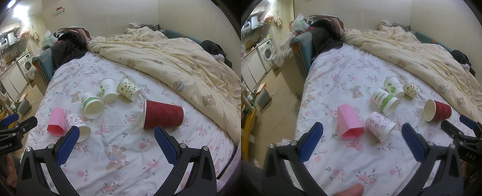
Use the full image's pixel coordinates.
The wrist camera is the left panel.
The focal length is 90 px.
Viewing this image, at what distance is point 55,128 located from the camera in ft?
0.790

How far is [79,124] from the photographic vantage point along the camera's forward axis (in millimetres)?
233

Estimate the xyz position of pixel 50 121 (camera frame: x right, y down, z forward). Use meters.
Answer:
(-0.215, 0.069, 0.236)

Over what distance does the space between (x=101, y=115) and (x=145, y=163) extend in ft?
0.693

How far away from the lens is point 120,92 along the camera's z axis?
360 mm

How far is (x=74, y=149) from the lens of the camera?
0.236 meters

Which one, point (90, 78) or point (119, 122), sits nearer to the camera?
point (119, 122)

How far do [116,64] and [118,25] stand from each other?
1.173 m

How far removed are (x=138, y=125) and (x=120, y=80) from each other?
9.86 inches

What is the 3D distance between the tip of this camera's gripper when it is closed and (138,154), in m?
0.153

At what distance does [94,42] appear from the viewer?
79.4 centimetres

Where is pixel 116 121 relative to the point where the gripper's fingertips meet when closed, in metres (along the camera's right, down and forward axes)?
(-0.002, 0.033, 0.171)

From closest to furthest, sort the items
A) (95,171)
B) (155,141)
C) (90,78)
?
(95,171)
(155,141)
(90,78)

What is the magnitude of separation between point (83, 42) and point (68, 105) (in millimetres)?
997

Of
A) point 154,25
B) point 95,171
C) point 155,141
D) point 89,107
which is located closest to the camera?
point 95,171

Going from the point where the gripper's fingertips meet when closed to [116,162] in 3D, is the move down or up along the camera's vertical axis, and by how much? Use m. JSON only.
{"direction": "down", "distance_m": 0.127}

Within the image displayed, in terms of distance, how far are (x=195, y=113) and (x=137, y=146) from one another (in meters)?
0.257

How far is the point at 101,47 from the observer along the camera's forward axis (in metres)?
0.685

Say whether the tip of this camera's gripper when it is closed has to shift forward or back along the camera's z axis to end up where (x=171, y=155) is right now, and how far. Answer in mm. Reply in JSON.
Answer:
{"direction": "back", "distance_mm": 67}

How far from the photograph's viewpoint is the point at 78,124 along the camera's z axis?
230mm

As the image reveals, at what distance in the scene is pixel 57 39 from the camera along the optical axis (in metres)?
0.858

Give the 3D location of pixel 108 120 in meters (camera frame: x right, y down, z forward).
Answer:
(-0.029, 0.067, 0.307)

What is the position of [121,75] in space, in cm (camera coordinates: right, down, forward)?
(2.7, -13.1, 48.1)

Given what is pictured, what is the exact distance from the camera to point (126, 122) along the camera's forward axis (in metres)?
0.295

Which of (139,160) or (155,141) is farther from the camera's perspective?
(155,141)

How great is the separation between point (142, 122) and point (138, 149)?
80 mm
